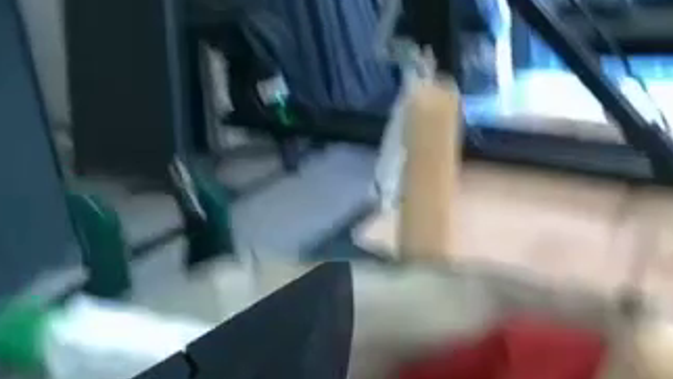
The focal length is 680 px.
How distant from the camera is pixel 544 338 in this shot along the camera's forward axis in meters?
0.18

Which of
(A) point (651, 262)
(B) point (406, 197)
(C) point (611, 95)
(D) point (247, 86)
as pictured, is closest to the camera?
(B) point (406, 197)

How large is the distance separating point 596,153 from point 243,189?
2.22 meters

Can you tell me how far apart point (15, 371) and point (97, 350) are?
0.067ft

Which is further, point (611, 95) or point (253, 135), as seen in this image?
point (253, 135)

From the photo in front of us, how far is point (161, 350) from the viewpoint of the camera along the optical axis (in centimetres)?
17.0

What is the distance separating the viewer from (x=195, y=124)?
288.3cm

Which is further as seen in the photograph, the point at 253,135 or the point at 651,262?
the point at 253,135

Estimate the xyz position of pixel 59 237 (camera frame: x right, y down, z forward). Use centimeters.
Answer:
(-83.2, 14.6, 232.1)

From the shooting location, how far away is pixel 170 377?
0.241ft

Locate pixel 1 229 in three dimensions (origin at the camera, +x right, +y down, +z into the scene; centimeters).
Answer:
(-90.7, 10.7, 211.3)

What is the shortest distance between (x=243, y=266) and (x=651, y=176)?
1.469ft

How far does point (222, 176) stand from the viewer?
2883mm

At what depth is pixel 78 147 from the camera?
2.96 meters

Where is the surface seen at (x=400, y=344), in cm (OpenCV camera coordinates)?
(2.0, 4.8, 21.1)

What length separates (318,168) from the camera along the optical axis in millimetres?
2874

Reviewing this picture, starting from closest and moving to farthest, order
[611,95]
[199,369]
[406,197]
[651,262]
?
[199,369]
[406,197]
[651,262]
[611,95]

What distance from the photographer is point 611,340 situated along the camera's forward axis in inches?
6.95

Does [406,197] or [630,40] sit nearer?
[406,197]

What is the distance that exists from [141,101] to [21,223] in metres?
0.76

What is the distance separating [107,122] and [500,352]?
2.85 meters

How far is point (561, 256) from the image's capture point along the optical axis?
0.48 m
